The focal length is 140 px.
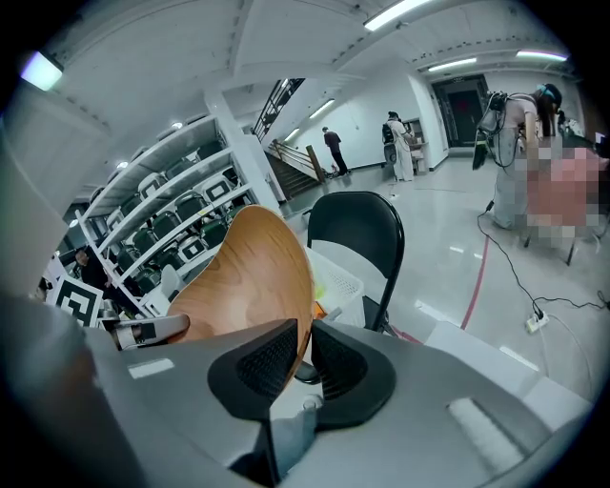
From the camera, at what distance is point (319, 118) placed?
395.9 centimetres

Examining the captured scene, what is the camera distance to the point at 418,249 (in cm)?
108.0

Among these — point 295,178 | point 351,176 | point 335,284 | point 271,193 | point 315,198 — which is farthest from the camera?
point 295,178

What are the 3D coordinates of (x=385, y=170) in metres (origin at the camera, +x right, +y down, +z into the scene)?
(2.106, -2.077, 3.236)

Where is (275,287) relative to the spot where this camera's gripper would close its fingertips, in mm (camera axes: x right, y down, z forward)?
(-29, -6, 65)

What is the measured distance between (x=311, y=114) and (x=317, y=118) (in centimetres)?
32.0

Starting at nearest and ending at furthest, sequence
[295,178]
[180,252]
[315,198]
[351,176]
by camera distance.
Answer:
[180,252] → [315,198] → [351,176] → [295,178]

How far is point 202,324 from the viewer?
165 mm

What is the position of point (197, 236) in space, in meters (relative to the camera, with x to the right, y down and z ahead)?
(-1.192, -0.133, 1.375)

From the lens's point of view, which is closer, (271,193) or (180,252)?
(180,252)

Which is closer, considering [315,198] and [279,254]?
[279,254]

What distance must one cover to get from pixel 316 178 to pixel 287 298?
4.981 m

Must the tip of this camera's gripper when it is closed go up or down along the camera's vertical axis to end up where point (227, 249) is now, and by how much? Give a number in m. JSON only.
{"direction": "up", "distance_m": 0.052}

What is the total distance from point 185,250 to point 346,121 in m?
5.069

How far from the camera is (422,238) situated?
1150 millimetres

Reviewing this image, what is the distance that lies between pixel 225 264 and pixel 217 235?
4.857 feet

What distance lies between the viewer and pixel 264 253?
182 millimetres

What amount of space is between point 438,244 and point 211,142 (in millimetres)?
2404

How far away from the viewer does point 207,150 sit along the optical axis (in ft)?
3.709

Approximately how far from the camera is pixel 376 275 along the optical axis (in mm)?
1082

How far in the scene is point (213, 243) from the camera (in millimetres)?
1402

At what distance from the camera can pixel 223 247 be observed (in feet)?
0.651

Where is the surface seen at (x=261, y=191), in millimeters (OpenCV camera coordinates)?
(-578, -760, 1777)

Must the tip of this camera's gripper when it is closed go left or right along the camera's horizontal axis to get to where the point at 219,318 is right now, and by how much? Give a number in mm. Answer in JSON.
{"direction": "left", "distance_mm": 117}

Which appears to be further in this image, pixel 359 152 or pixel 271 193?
pixel 359 152

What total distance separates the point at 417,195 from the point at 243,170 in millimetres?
2542

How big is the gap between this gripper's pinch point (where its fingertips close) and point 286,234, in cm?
8.2
